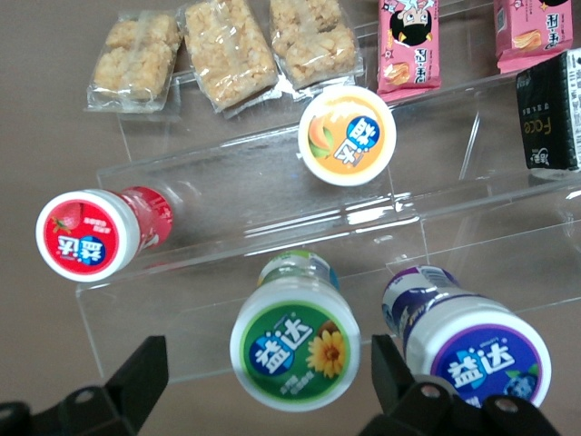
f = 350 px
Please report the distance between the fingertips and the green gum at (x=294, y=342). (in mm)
17 mm.
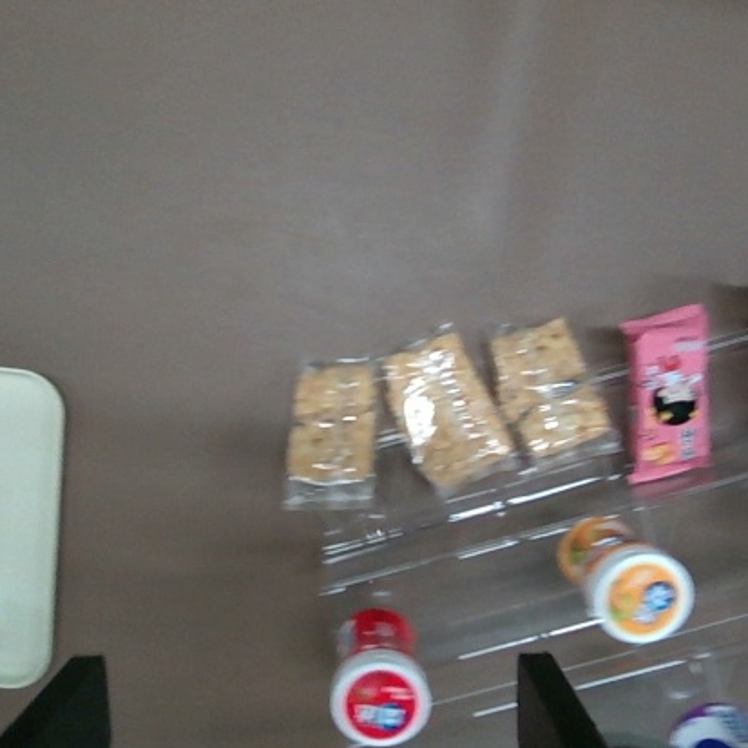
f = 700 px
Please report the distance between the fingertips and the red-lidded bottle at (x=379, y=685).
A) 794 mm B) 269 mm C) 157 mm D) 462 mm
B)
